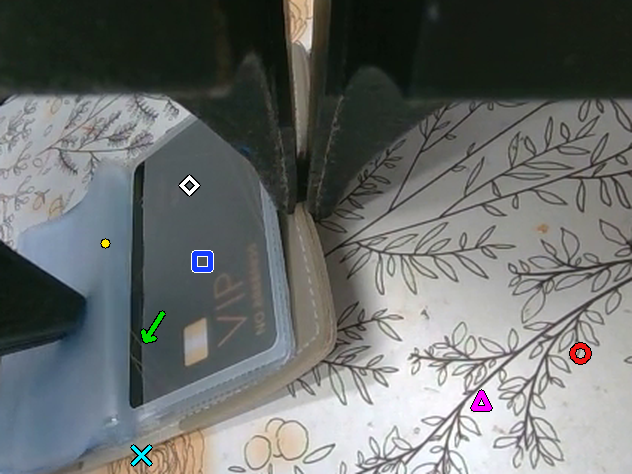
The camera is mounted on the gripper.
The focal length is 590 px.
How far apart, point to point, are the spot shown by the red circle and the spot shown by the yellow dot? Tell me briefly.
I get 0.145 m.
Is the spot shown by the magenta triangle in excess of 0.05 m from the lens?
yes
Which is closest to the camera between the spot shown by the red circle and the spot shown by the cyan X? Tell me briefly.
Looks like the spot shown by the red circle.
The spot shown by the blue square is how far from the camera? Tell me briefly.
It's 0.161 m away.
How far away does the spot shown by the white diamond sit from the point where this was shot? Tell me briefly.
The spot shown by the white diamond sits about 0.177 m away.
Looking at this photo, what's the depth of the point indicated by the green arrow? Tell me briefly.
Maybe 0.165 m.
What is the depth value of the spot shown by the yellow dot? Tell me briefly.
0.190 m from the camera.
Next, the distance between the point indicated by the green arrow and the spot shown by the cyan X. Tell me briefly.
approx 0.032 m
